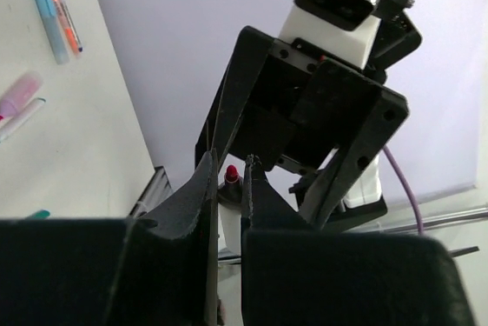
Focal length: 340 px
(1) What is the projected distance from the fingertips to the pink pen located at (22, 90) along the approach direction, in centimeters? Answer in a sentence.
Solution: The approach-axis offset between the TCP and the pink pen located at (22, 90) is 22.5cm.
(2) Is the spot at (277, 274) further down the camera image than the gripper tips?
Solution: Yes.
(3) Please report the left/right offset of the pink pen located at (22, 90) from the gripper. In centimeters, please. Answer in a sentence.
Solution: Centering the tool tip on the pink pen located at (22, 90) calls for a sideways translation of 29.4cm to the left.
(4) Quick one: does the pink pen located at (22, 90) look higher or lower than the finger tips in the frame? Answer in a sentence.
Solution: In the frame, the pink pen located at (22, 90) appears higher than the finger tips.
